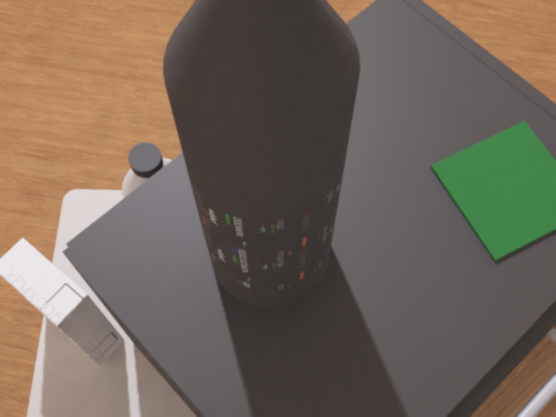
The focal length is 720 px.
**Question:** camera-to-spot at pixel (182,5) minus camera-to-tile near (503,188)?
**Answer:** 146.2 cm.

**Question:** Determine the distance from the box near (60,301) to the tile near (503,188).
**Answer:** 38.7 cm.

**Question:** At what distance from the camera does the box near (60,301) appear?
**Answer:** 63.5 cm.

**Question:** Would you say the spot at pixel (378,67) or the spot at pixel (394,398) is farther from the camera?
**Answer:** The spot at pixel (378,67).

**Question:** What's the distance to the spot at pixel (93,354) from the camera position?
**Answer:** 73.7 cm.

**Question:** Tell me if the spot at pixel (382,367) is nearer to the camera than 21 cm. (Y/N)
**Answer:** N.

**Question:** Work out how far the spot at pixel (499,262) is from the camera's viewpoint.
**Answer:** 52.7 cm.

